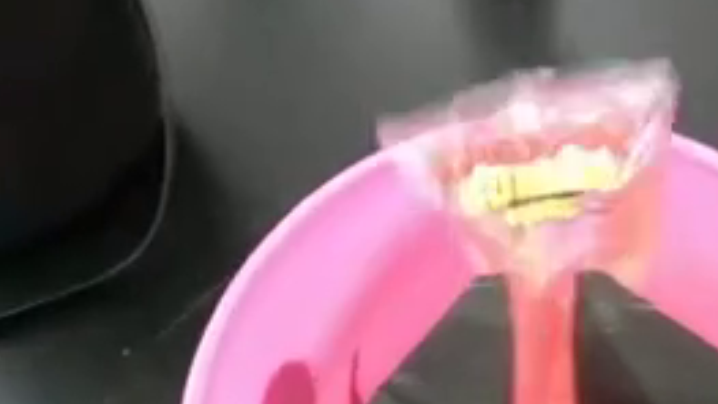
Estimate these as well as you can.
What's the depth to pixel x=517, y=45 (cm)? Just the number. 41.4
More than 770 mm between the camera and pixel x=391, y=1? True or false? False.
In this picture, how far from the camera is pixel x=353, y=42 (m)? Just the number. 0.445
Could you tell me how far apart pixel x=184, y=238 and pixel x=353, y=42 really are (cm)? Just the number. 13.2
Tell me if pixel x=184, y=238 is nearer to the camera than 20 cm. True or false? False.
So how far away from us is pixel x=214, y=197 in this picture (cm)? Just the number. 39.8
